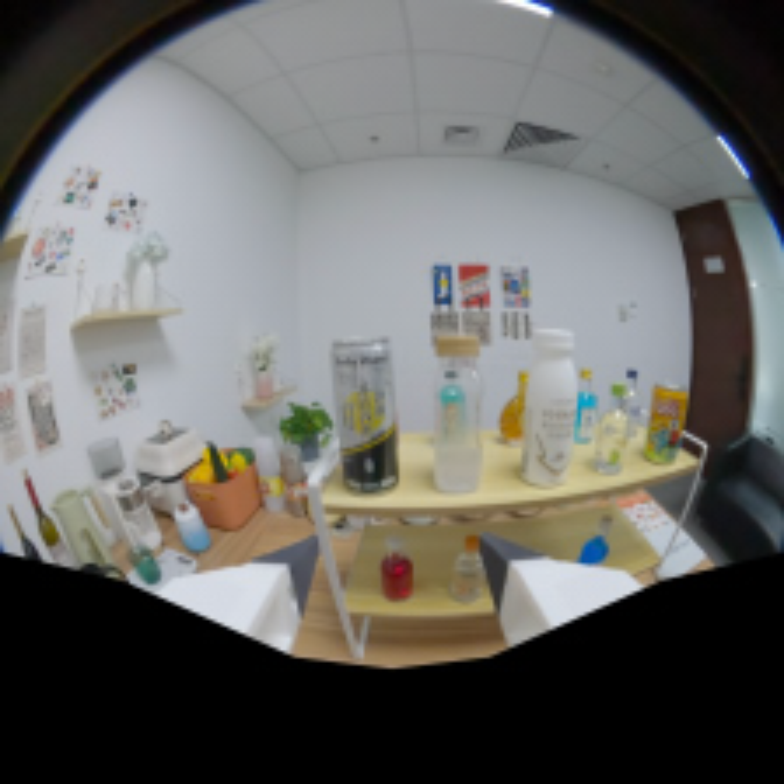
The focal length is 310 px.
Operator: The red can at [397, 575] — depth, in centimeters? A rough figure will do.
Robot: Approximately 31 centimeters.
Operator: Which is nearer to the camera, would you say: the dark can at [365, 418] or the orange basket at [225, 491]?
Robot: Looks like the dark can.
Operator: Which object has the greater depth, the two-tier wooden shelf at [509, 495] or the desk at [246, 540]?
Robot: The desk, it's more distant.
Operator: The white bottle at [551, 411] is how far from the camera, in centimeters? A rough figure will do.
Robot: The depth is 25 centimeters.
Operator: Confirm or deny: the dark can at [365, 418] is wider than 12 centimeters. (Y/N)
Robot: N
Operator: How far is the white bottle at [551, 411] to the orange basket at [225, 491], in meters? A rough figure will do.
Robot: 0.71 meters
